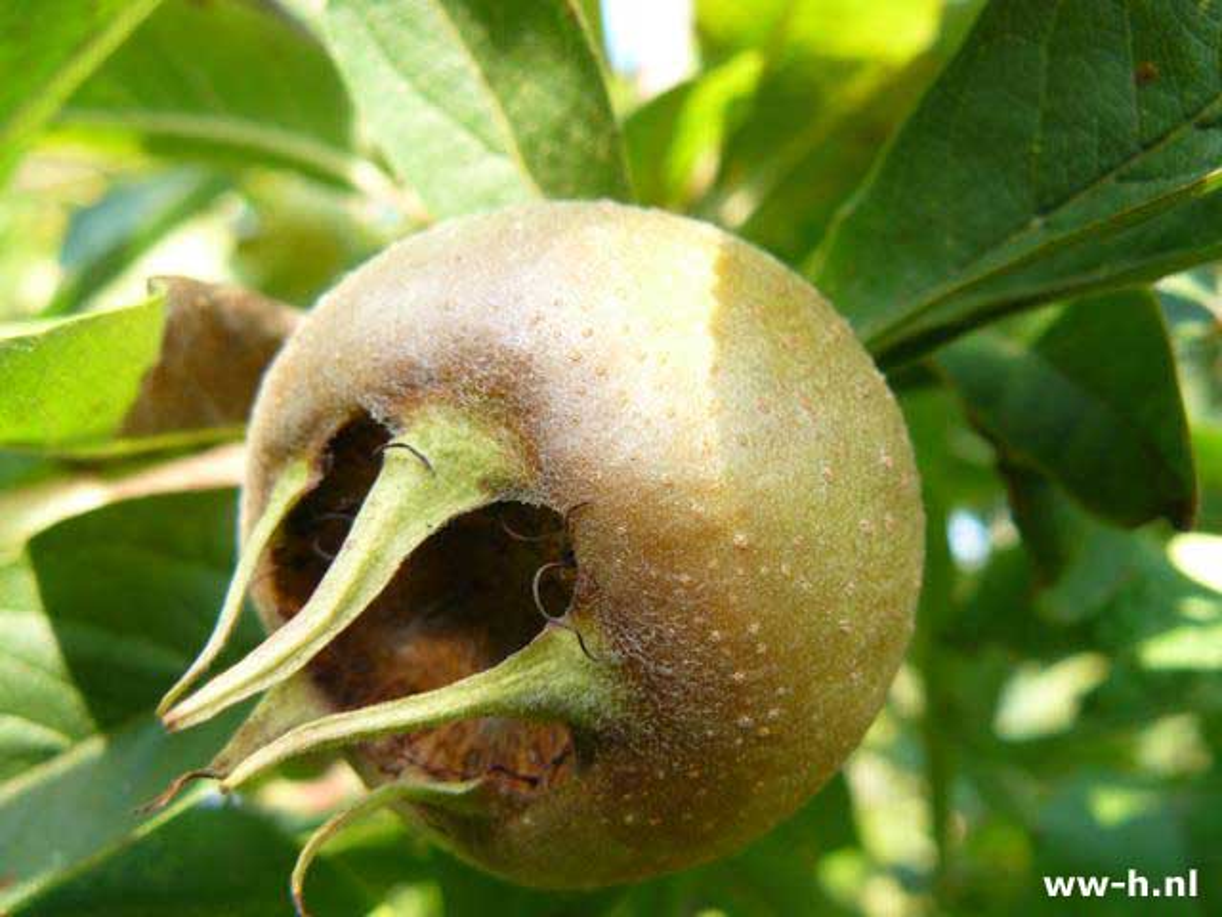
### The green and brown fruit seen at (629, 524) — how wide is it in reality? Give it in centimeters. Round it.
4 cm.

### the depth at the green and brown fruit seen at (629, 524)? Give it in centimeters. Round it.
11 cm.

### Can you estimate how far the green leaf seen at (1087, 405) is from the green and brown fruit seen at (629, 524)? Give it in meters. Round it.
0.05 m.

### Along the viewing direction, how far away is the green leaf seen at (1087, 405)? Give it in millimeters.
153 mm.

